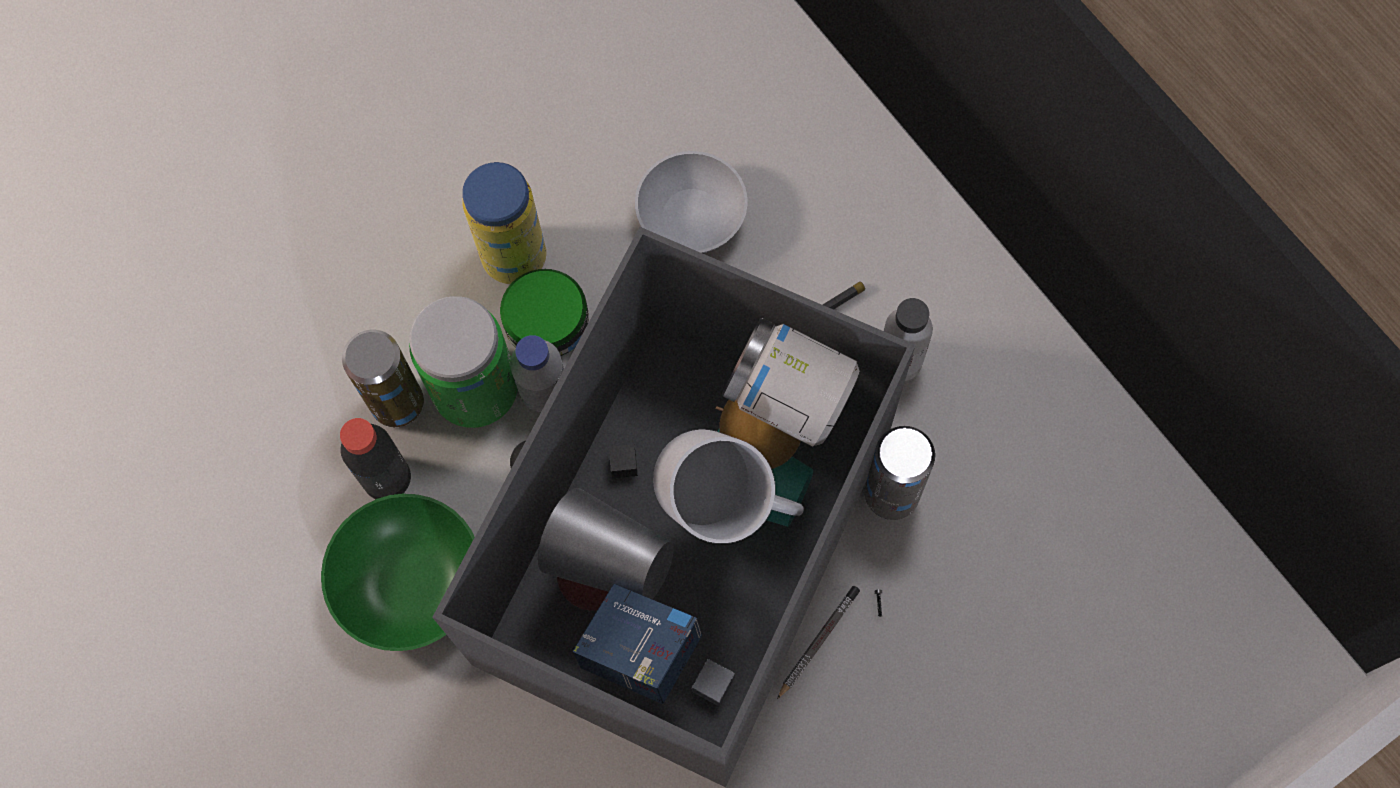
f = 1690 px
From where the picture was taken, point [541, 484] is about 4.9 feet away.
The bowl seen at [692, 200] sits 5.6 feet from the camera.
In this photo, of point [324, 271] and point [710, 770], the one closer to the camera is point [710, 770].
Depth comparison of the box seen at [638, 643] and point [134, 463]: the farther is point [134, 463].
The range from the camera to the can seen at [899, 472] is 4.9 feet.
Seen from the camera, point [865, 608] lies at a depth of 5.2 feet.
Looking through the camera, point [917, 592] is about 5.2 feet away.
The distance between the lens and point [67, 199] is 5.7 feet.
